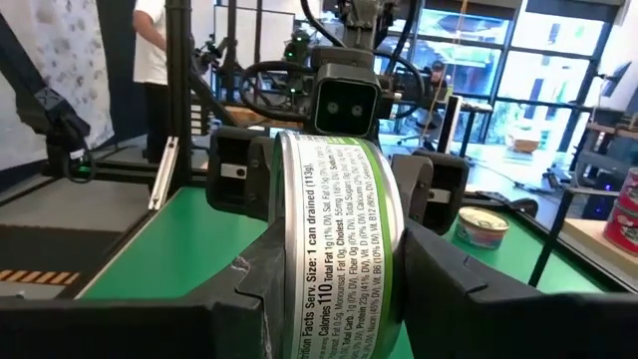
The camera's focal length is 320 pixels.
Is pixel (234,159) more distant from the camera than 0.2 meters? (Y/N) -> Y.
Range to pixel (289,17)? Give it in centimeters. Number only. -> 275.3
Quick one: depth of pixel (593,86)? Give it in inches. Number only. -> 158.7
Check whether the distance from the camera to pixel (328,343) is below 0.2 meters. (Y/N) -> Y.
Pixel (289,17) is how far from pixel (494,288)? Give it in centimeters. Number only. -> 303.8
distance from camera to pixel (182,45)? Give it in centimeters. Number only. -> 58.9
